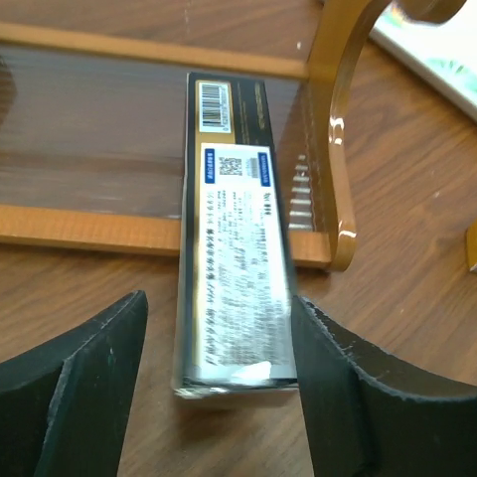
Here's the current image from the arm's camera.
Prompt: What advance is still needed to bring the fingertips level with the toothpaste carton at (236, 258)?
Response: Around 24 mm to go.

